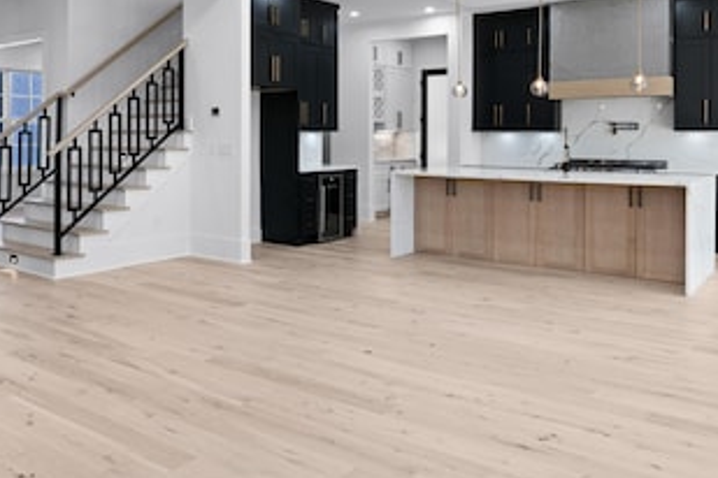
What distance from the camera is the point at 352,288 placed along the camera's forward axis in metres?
6.08

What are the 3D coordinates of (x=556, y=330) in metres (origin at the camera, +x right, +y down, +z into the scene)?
(1.28, 0.58, 4.92)

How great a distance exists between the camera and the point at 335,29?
8797mm

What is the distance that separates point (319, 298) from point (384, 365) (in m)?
1.71

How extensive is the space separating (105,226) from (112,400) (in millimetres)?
3599

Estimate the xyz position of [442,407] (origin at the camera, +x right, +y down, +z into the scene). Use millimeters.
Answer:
(378, 775, 3510)

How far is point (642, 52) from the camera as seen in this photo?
26.1ft

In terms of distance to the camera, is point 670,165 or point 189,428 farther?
point 670,165

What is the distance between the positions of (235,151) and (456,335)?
3476 mm

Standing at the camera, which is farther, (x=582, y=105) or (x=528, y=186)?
(x=582, y=105)

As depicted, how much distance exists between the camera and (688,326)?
512cm

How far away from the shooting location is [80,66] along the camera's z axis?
7.83 metres

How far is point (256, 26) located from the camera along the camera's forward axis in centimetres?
733

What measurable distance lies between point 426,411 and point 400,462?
0.55 m

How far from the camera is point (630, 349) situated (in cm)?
455

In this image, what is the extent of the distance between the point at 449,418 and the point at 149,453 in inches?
52.4

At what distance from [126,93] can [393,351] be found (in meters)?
4.04

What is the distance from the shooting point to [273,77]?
763 centimetres

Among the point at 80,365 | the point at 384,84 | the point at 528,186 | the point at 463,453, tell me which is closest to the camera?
the point at 463,453

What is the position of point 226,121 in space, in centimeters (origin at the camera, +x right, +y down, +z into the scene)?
(-141, -124, 726)

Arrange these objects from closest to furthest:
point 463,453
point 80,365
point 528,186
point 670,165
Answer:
point 463,453 → point 80,365 → point 528,186 → point 670,165

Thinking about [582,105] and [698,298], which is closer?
[698,298]

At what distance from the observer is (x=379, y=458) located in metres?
2.95
